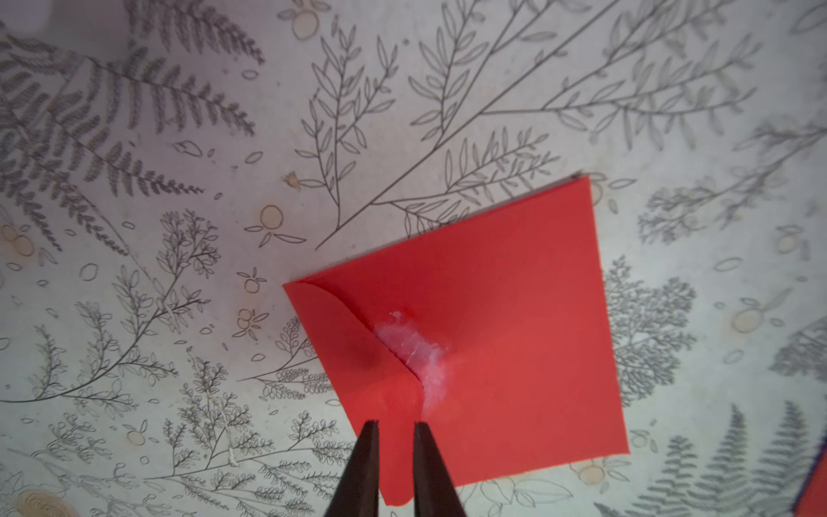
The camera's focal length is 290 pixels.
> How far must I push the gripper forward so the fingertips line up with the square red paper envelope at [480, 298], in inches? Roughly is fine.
approx. 1in
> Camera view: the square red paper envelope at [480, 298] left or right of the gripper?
right
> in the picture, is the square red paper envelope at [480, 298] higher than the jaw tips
yes
